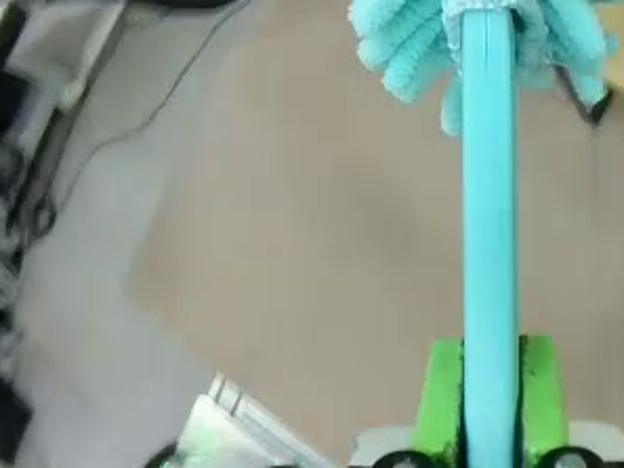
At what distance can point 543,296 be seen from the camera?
2.076ft

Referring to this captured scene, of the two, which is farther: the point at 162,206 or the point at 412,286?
the point at 162,206

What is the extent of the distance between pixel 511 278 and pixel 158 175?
198.1 centimetres

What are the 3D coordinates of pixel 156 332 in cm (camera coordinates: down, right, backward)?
(26.2, -41.4, -197.1)

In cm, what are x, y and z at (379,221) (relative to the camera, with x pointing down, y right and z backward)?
(-1.2, 6.4, -71.9)

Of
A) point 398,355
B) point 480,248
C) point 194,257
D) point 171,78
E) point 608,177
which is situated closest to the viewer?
point 480,248

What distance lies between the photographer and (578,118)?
2.079 ft

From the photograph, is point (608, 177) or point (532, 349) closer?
point (532, 349)

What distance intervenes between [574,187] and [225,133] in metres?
0.383

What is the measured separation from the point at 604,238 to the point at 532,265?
0.067 metres

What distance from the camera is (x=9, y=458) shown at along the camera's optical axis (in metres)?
2.165

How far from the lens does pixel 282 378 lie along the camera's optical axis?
2.470ft

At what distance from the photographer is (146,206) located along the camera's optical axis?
80.79 inches

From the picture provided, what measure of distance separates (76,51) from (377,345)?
1.870 metres

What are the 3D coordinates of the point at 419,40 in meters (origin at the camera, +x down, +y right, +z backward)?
(-0.037, 0.020, -0.143)

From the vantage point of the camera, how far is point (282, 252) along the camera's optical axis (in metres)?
0.769

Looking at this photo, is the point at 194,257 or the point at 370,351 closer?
the point at 370,351

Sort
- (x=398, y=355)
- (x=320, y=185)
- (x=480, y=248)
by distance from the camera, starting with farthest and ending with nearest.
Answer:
(x=320, y=185)
(x=398, y=355)
(x=480, y=248)

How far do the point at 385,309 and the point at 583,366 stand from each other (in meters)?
0.191

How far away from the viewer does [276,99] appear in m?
0.796

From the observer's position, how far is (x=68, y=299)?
2163 mm

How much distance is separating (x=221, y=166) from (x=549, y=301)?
38.0cm

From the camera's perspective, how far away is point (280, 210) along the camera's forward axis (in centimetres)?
77.6
